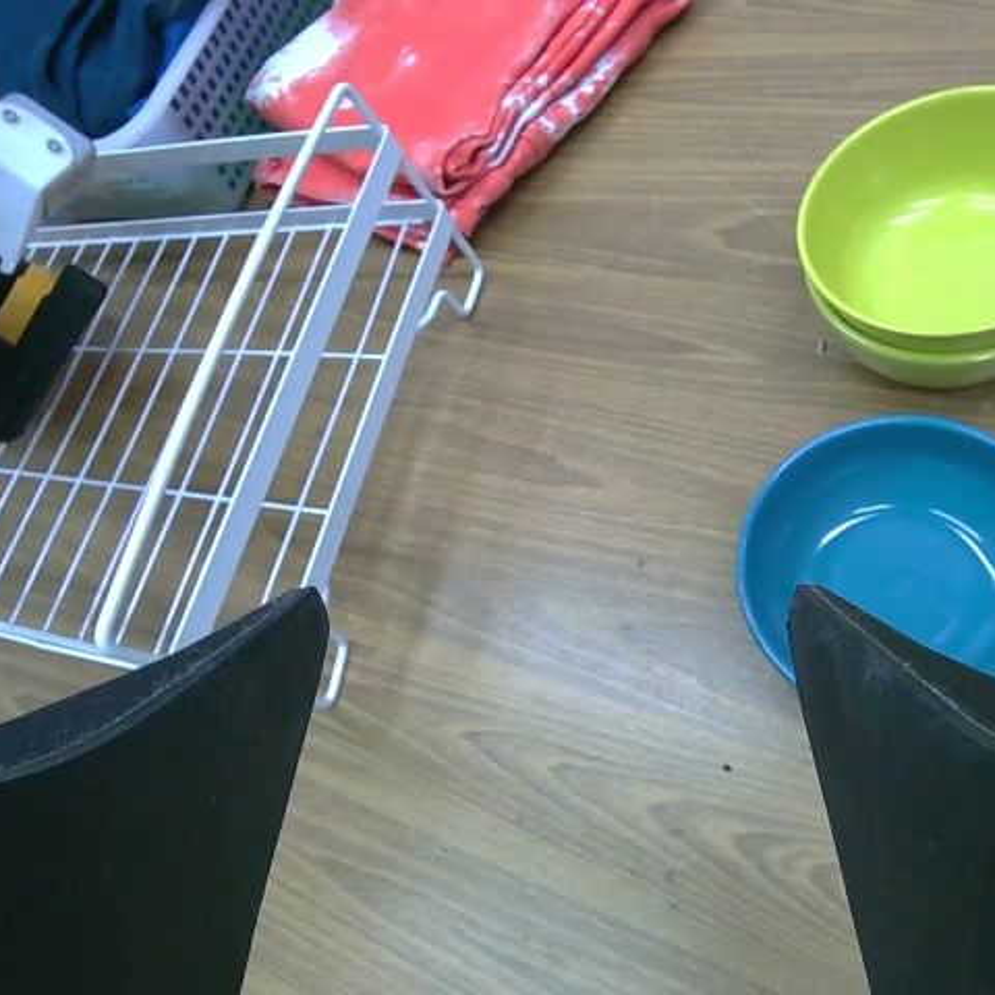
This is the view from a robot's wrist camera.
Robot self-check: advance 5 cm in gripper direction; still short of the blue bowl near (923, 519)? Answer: Yes.
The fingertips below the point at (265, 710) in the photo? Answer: No.
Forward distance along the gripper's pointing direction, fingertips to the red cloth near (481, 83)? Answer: 41.2 cm.
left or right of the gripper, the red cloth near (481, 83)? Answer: Left.
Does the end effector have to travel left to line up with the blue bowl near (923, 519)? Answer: No.
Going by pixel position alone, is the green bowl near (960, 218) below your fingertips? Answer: No.
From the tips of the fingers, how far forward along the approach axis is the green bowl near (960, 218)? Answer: 22.6 cm.
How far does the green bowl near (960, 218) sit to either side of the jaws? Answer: Right 16.4 cm.
